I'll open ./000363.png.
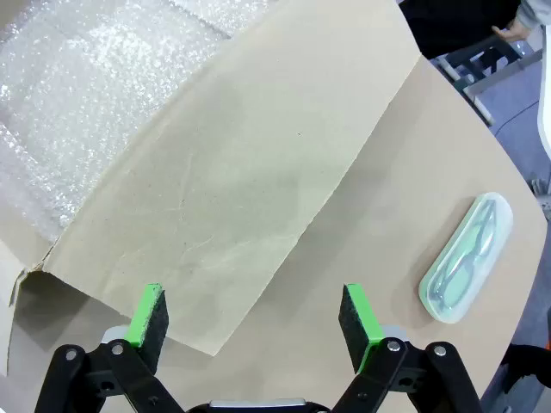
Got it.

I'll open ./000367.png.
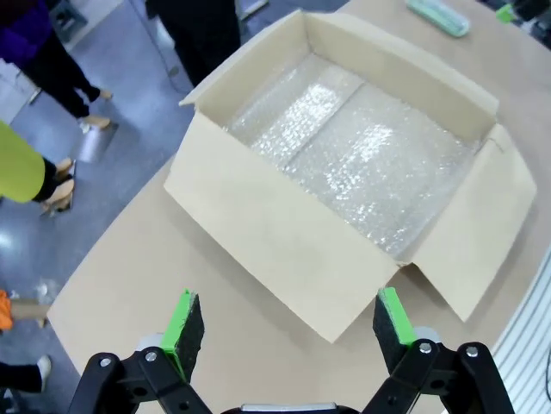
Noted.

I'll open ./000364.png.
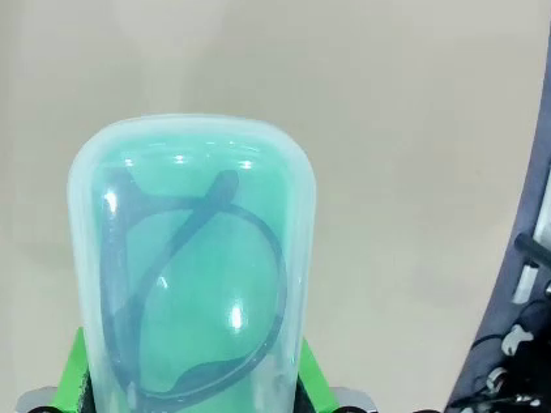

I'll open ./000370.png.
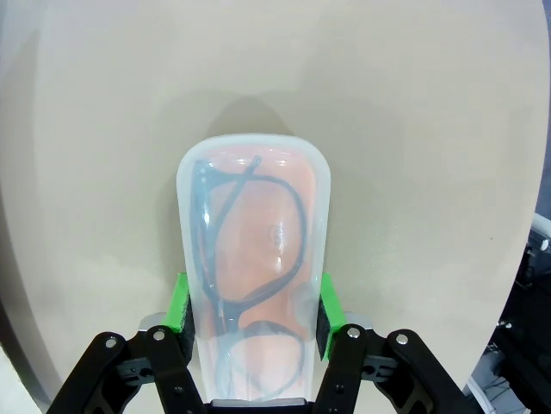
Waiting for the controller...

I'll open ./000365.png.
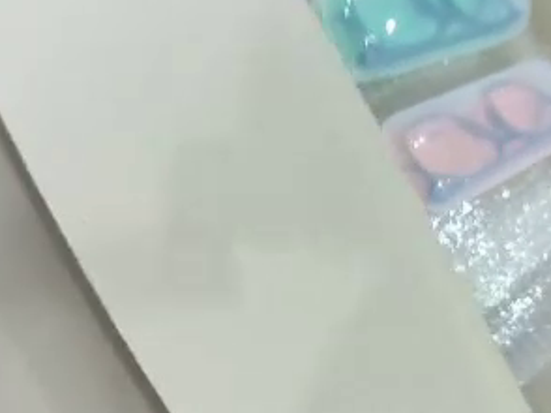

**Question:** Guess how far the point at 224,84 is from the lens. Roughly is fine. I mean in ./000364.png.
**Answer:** 239 millimeters

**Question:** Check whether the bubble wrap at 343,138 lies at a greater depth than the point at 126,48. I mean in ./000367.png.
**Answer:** no

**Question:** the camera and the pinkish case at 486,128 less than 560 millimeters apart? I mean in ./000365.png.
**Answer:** yes

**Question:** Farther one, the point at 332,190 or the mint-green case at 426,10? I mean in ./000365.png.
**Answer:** the mint-green case at 426,10

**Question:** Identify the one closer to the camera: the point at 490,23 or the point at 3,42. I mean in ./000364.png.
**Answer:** the point at 3,42

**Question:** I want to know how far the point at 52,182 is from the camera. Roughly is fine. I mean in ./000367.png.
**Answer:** 1403 millimeters

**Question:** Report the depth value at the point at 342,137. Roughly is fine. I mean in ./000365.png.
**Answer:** 262 millimeters

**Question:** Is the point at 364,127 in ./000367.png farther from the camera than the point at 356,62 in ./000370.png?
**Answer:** yes

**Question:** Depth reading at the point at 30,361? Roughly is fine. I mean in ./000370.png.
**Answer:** 177 millimeters

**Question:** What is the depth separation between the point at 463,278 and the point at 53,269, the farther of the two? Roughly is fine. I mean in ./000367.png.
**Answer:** 1186 millimeters

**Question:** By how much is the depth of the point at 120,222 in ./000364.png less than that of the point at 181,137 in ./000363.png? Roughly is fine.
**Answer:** 44 millimeters

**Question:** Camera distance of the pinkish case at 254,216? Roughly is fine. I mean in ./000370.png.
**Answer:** 124 millimeters

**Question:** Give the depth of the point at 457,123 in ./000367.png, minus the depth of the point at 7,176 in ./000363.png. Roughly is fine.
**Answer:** 221 millimeters

